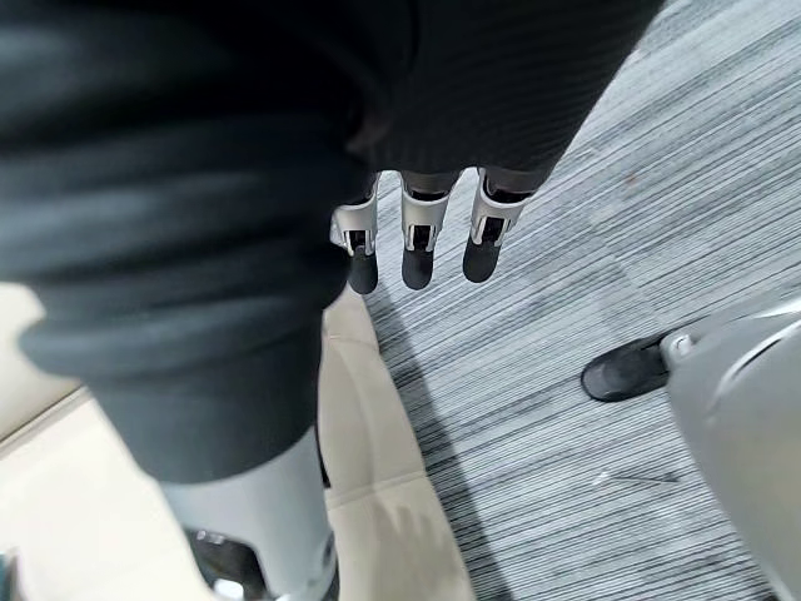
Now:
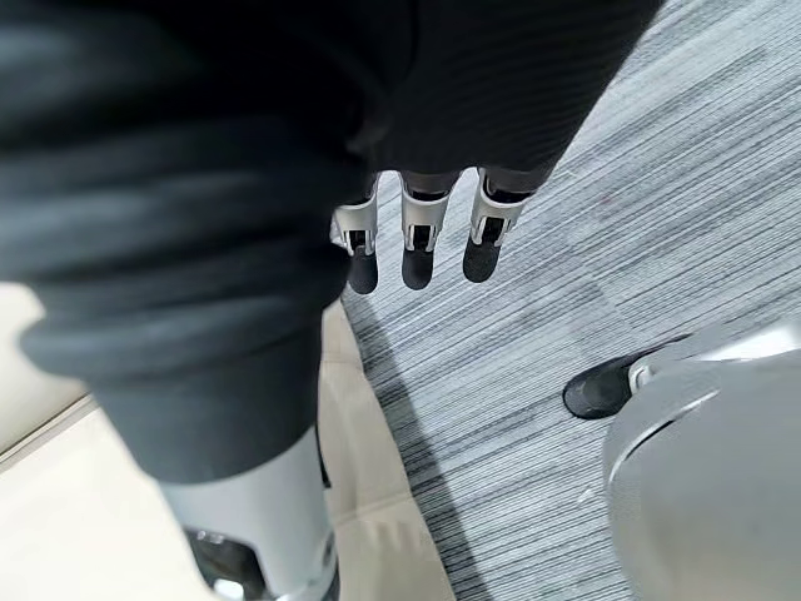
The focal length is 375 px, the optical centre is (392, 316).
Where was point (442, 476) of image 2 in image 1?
[456, 457]
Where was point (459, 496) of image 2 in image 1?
[473, 477]
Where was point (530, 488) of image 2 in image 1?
[544, 470]
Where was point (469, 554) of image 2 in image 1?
[482, 533]
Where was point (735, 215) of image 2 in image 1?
[765, 194]
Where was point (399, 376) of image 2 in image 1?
[415, 357]
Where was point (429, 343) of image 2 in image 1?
[445, 326]
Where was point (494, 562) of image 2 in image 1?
[507, 542]
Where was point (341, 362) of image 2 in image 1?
[357, 342]
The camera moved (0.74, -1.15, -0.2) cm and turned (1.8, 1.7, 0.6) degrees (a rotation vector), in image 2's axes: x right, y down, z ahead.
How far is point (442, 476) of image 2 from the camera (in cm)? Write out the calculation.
In image 1: (456, 457)
Lens distortion: small
Corrected for the turn = (456, 457) rotated by (-1.8, -1.7, -0.6) degrees = (447, 469)
Disparity in y = 469 − 476 = -7 px, too small to triangulate
Depth by eye ≈ 58.9 cm
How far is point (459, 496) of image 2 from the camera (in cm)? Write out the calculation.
In image 1: (473, 477)
Lens distortion: small
Corrected for the turn = (473, 477) rotated by (-1.8, -1.7, -0.6) degrees = (464, 489)
Disparity in y = 489 − 496 = -7 px, too small to triangulate
Depth by eye ≈ 57.2 cm
